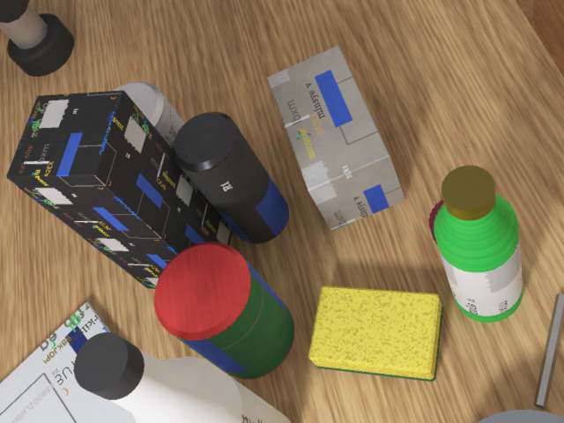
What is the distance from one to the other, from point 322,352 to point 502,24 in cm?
35.1

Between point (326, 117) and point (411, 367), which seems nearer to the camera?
point (411, 367)

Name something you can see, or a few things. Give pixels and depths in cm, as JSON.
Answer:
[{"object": "box", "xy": [113, 181], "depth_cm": 46.2}, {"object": "can", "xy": [231, 176], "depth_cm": 52.8}]

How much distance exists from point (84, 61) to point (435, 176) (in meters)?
0.445

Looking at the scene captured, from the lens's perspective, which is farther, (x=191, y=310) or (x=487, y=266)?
(x=191, y=310)

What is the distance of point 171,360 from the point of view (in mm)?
403

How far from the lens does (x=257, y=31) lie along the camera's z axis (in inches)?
29.41

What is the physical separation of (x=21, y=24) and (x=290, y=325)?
1.541 ft

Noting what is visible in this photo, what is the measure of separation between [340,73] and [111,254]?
241 millimetres

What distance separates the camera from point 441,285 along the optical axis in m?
0.551

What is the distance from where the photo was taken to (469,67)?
25.16 inches

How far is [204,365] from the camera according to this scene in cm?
42.0

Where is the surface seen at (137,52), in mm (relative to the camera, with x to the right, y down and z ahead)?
(-163, -180, 792)

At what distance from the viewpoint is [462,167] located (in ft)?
1.348

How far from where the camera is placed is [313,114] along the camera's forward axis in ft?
1.894

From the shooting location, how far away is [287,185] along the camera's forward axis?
0.642 meters

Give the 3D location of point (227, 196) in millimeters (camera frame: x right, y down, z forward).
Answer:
(-42, -12, 545)

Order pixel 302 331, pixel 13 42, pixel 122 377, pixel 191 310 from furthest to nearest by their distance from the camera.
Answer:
pixel 13 42 → pixel 302 331 → pixel 191 310 → pixel 122 377
